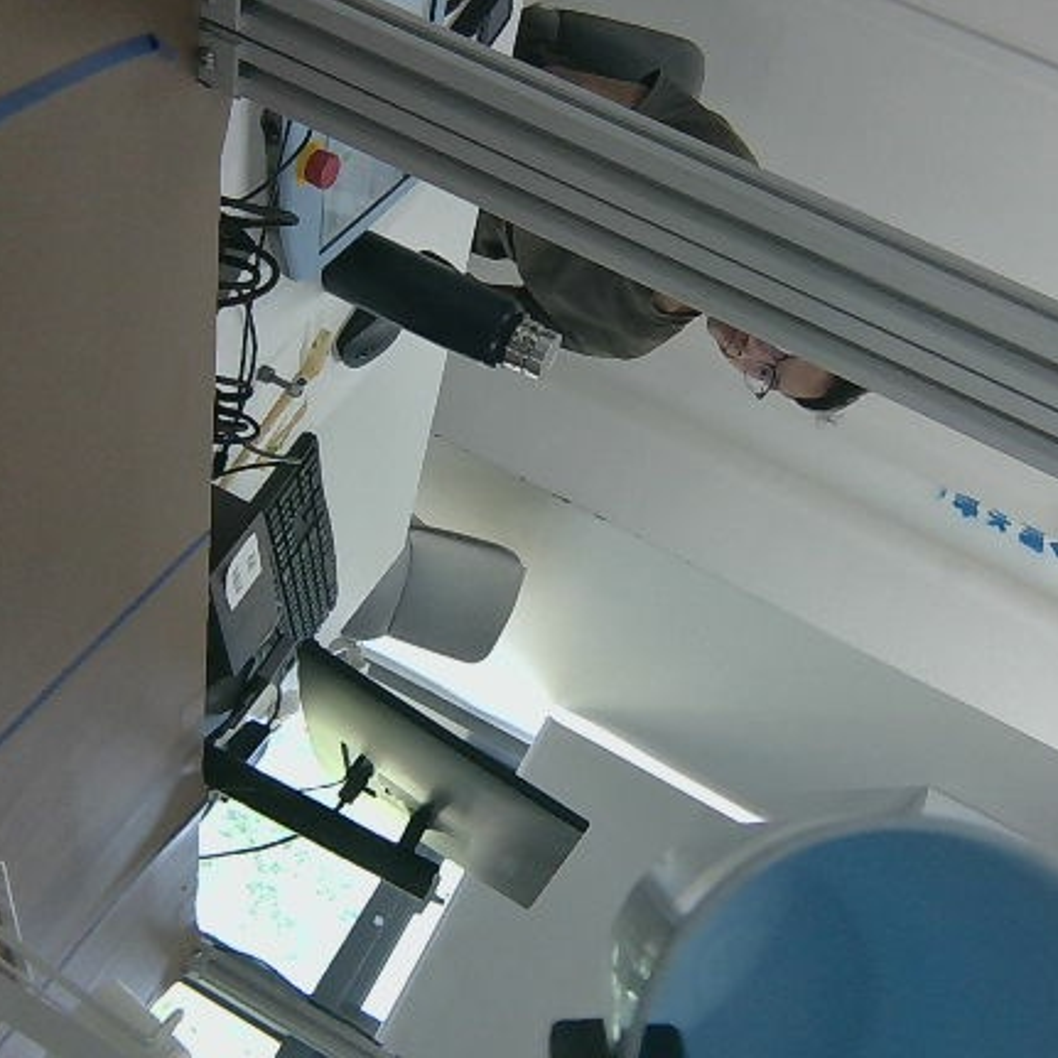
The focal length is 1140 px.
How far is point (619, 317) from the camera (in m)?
1.877
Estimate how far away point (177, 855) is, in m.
1.133
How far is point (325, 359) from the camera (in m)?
1.122
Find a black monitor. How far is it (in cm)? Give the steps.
Pixel: (460, 799)
Edge pixels: (303, 705), (556, 870)
Size in the image = √((556 − 303)² + (870 − 705)²) = 302 px
Physical size ≈ 31.2 cm
Distance from the camera = focal length × physical size / size in the image = 1140 × 31.2 / 302 = 117.8 cm
